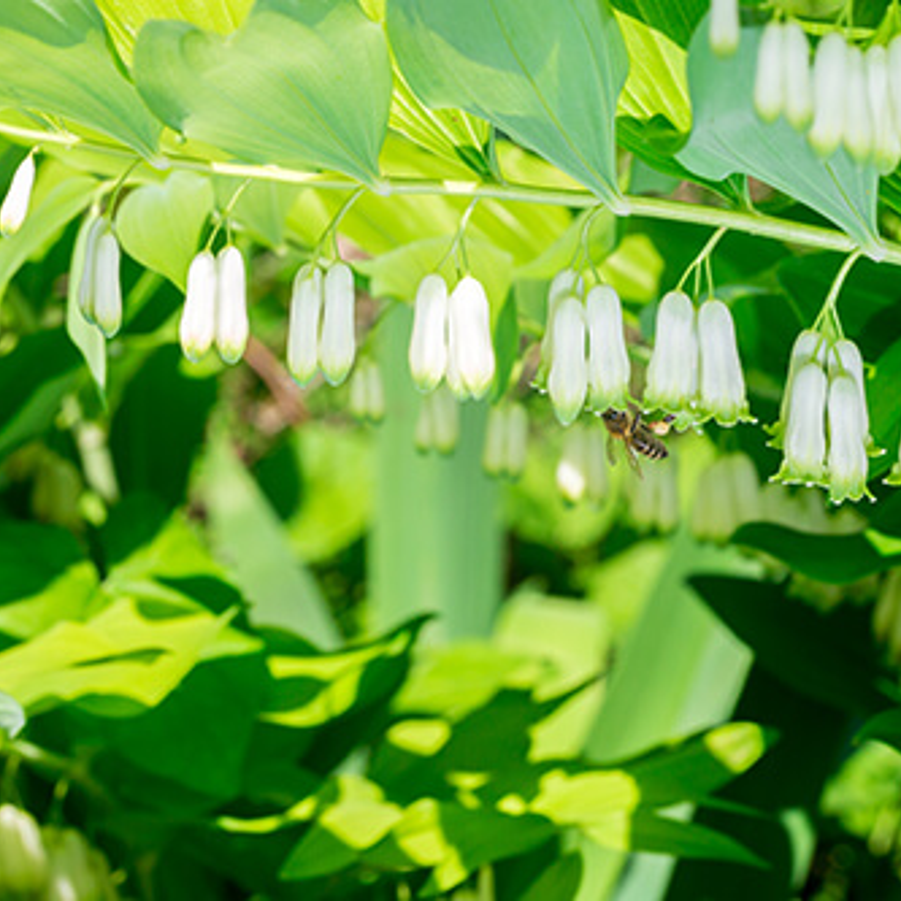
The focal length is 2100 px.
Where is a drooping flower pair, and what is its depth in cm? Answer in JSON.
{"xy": [826, 418], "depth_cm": 32.9}
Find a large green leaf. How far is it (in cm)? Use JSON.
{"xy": [769, 144], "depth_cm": 30.0}
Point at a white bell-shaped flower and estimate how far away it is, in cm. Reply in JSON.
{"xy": [845, 439], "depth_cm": 32.4}
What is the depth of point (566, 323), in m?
0.326
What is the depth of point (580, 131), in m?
0.316
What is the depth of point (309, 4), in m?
0.307
